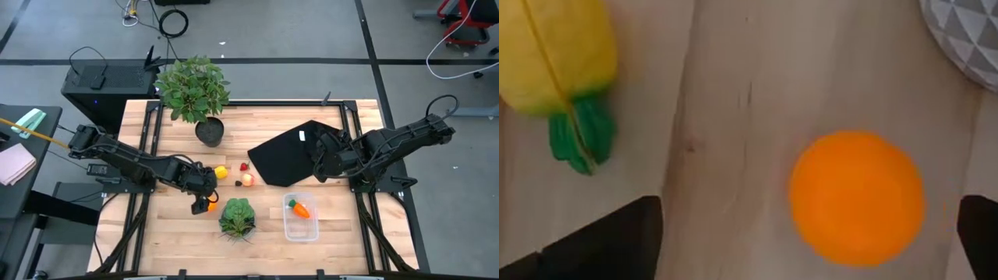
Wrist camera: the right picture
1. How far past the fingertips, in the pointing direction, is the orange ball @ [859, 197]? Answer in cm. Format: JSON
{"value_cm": 4.7}
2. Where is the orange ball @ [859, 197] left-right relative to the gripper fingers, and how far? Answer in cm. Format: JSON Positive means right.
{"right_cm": 2.1}
